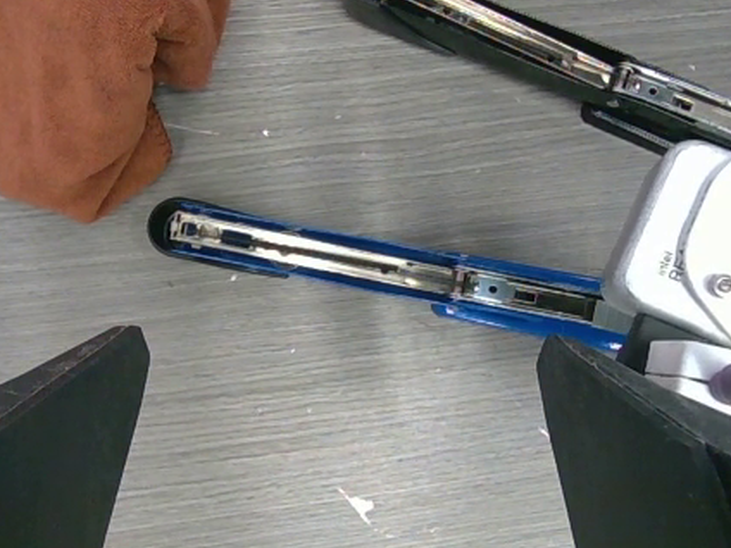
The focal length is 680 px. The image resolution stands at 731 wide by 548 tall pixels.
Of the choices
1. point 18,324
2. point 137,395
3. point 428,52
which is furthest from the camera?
point 428,52

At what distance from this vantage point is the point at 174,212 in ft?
1.025

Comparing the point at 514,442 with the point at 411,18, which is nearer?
the point at 411,18

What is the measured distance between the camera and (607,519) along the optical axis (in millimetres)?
113

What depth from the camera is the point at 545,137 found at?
1.136 feet

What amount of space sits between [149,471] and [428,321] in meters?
0.153

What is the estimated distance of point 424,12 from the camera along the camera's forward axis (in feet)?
1.039

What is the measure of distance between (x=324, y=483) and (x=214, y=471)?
0.054m

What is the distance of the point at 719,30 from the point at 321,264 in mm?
246

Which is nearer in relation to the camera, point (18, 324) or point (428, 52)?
point (18, 324)

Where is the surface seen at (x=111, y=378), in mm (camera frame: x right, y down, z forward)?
(-48, 20, 127)

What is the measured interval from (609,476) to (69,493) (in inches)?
3.46

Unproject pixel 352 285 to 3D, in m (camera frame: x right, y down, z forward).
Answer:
(-0.006, 0.005, 0.315)

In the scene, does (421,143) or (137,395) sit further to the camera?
(421,143)

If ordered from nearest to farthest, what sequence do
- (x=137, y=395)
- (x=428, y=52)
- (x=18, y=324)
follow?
1. (x=137, y=395)
2. (x=18, y=324)
3. (x=428, y=52)

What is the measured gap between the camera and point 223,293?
12.92 inches

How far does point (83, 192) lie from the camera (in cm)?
28.3

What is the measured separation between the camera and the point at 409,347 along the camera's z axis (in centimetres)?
33.6

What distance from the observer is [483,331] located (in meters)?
0.340

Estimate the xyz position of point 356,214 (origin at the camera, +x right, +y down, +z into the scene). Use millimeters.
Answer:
(-5, -30, 335)

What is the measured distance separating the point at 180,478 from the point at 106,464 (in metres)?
0.212

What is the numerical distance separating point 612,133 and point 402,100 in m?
0.110

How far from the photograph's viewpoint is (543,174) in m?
0.345
